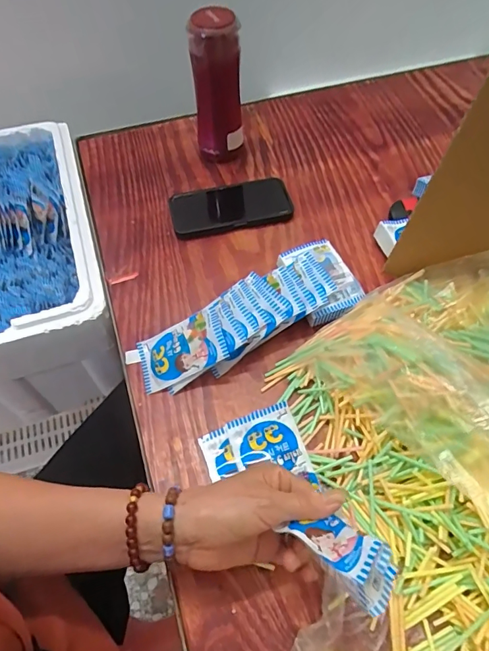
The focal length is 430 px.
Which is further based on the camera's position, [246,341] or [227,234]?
[227,234]

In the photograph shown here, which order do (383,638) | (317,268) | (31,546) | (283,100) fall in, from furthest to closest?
(283,100) → (317,268) → (383,638) → (31,546)

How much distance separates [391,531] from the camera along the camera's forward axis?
0.382m

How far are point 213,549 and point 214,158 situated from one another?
22.13 inches

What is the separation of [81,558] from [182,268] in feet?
1.187

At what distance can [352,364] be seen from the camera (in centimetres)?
44.9

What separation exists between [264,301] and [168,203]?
0.806 feet

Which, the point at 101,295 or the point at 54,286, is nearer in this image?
the point at 101,295

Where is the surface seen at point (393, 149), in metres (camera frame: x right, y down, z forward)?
(0.241, -0.284, 0.714)

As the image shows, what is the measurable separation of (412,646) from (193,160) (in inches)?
26.37

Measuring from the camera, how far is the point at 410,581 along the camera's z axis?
361 millimetres

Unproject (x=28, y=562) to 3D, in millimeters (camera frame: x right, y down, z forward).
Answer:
(-157, 173, 310)

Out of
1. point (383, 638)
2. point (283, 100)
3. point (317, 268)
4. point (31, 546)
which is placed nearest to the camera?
point (31, 546)

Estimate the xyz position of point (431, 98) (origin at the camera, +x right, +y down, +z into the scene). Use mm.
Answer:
(319, -388, 758)

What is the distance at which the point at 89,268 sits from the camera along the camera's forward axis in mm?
552

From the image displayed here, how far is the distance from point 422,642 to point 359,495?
118 mm

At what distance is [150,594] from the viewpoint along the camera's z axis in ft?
2.947

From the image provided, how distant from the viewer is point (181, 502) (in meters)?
0.313

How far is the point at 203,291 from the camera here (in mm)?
565

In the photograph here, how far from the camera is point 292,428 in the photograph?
1.365ft

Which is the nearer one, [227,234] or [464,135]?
[464,135]

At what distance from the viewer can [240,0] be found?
54.7 centimetres

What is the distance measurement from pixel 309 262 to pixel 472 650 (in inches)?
15.59
